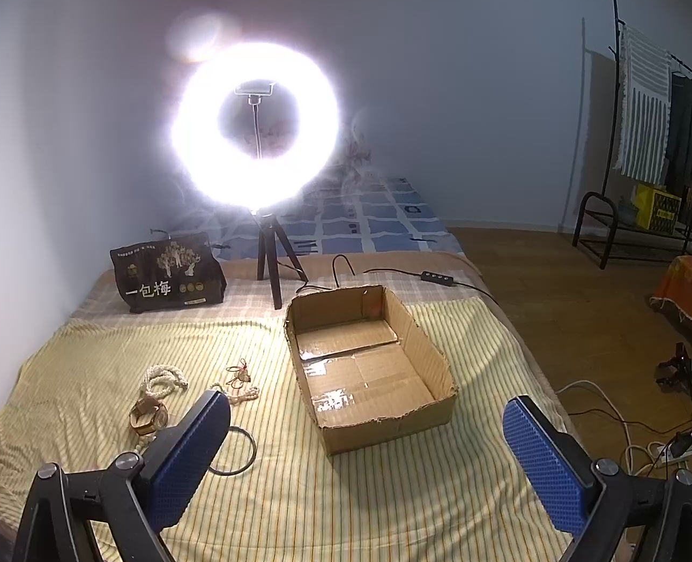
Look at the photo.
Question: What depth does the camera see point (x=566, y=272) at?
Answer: 1.44 m

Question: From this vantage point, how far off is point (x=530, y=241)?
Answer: 1.80 m

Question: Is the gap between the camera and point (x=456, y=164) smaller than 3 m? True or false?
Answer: True

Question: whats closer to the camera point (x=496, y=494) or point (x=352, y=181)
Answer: Point (x=496, y=494)

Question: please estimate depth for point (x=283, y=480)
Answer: 0.32 m

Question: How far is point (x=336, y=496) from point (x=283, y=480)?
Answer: 0.06 m

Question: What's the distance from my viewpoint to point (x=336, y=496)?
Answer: 0.30 m

